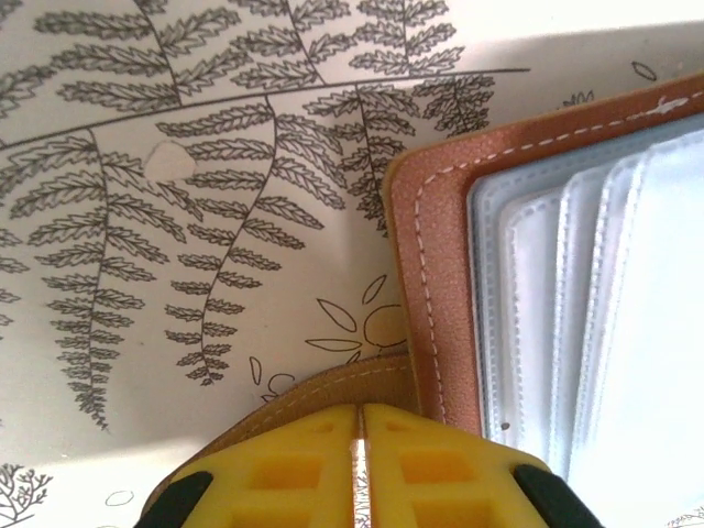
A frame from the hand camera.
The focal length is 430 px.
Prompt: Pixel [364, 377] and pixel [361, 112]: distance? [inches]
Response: About 2.0in apart.

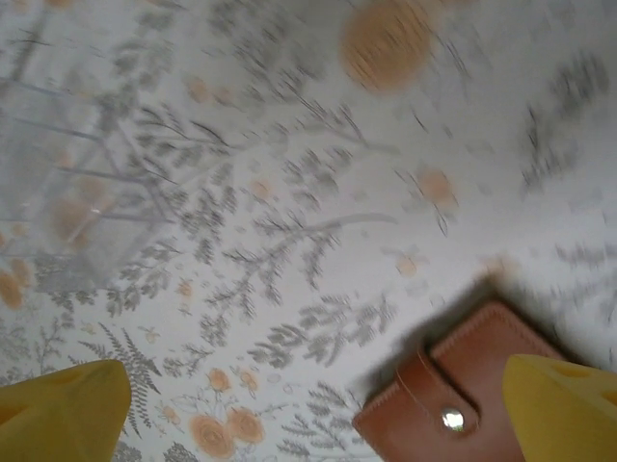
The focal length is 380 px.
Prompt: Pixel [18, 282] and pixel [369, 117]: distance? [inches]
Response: About 14.3in apart.

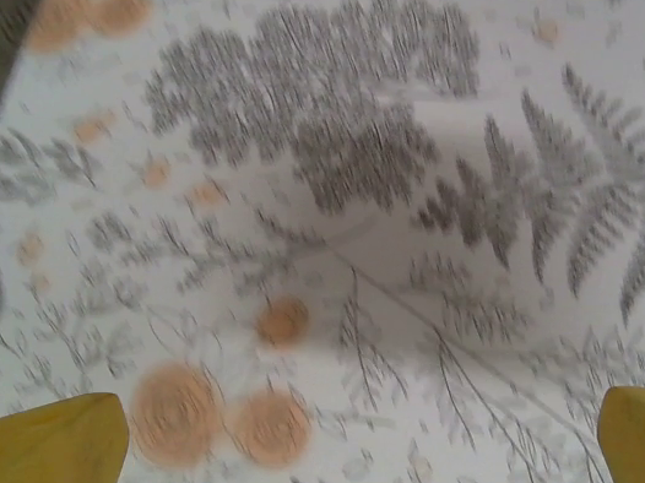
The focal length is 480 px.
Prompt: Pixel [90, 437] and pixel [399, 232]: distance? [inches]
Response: About 5.1in apart.

